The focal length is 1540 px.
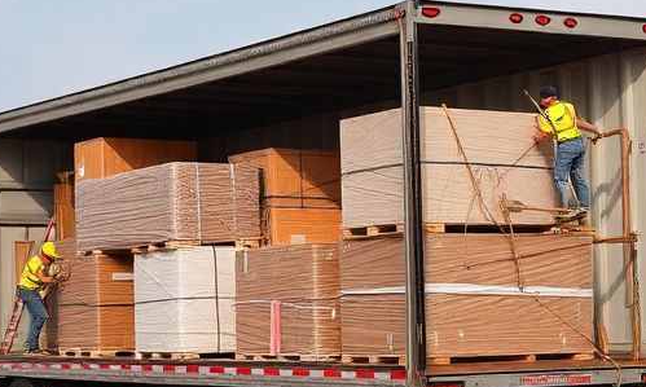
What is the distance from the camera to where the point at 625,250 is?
41.6 feet

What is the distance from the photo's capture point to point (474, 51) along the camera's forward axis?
13208 mm

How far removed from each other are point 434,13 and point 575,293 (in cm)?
251

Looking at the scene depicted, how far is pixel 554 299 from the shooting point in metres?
12.0

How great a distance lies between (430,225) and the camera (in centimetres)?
1153

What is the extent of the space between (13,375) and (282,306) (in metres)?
5.02

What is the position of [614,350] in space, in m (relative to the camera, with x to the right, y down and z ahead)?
(2.43, 1.30, 12.79)

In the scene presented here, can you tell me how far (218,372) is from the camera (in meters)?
13.4

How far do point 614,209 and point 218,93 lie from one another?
15.3 ft

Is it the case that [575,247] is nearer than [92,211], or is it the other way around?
[575,247]

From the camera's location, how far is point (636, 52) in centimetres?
1272

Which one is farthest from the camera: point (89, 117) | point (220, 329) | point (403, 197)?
point (89, 117)

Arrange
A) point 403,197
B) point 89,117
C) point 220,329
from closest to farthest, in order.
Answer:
point 403,197 < point 220,329 < point 89,117

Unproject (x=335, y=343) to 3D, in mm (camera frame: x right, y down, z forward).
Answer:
(106, 1230, 12597)

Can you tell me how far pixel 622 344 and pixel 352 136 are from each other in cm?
285

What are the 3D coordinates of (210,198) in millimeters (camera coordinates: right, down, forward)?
(-1062, 49, 14515)

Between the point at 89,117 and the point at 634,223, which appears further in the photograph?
the point at 89,117

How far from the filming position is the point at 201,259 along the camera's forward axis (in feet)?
46.9

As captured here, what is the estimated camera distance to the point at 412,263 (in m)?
11.2

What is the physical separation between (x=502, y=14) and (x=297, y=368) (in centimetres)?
326

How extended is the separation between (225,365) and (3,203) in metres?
5.97

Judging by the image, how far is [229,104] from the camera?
16.5 m

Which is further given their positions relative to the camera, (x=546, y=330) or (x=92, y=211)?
(x=92, y=211)
